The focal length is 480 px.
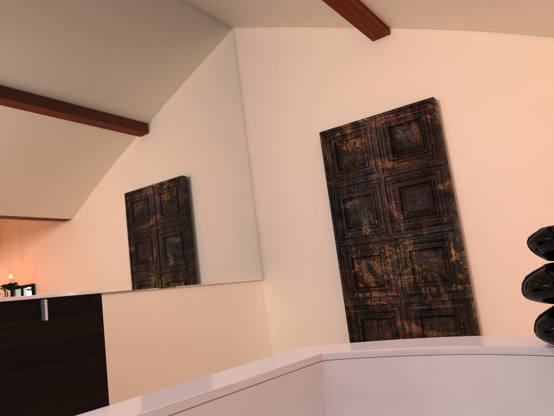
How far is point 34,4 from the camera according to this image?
2059mm

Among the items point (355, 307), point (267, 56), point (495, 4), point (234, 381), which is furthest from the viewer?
point (267, 56)

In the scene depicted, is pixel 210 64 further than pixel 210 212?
Yes

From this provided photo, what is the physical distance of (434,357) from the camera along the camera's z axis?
3.07ft

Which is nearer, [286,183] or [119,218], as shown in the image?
[119,218]

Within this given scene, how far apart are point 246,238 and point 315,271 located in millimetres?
461

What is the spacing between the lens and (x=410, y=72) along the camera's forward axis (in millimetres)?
2458

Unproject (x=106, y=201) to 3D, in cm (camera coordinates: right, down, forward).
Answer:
(-76, -11, 213)

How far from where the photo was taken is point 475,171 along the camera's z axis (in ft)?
7.31

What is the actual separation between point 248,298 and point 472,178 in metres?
1.38

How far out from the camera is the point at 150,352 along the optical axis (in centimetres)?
220

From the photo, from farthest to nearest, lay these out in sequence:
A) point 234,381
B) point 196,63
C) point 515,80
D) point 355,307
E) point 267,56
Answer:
point 267,56 > point 196,63 > point 355,307 > point 515,80 > point 234,381

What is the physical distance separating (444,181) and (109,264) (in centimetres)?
157

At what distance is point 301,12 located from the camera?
8.64ft

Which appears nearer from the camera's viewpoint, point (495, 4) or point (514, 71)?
point (495, 4)

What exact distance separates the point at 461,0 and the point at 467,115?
52 centimetres

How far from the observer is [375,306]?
244 cm

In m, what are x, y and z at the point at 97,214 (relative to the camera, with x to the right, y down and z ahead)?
(-0.78, -0.06, 2.08)

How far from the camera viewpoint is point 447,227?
87.6 inches

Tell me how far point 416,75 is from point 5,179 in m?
1.93

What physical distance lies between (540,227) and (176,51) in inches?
81.8

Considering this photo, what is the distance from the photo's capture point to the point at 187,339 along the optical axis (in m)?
2.38

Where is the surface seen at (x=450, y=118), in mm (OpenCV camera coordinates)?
(838, -526, 2318)
